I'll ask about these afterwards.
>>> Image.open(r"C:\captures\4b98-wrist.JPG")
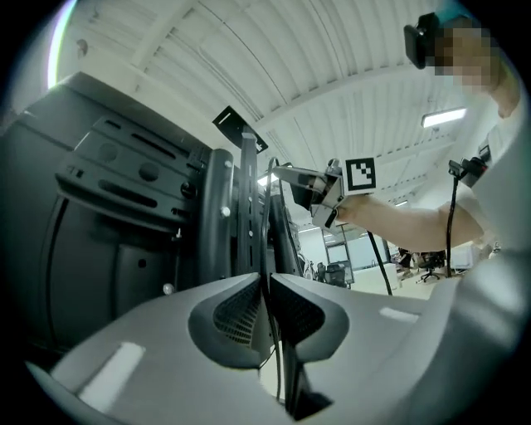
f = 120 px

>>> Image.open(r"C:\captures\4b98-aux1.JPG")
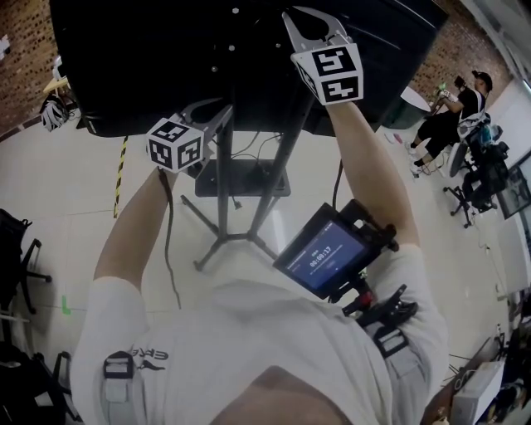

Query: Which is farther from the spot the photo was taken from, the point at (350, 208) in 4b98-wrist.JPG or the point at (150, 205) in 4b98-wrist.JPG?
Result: The point at (350, 208) in 4b98-wrist.JPG
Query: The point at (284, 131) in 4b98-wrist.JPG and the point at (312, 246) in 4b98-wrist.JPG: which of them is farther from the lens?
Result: The point at (312, 246) in 4b98-wrist.JPG
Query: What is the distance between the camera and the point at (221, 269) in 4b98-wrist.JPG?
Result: 14 cm
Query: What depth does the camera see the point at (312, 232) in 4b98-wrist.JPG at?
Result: 525 cm
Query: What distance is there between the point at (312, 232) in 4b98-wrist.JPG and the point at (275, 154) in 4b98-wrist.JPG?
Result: 429 cm
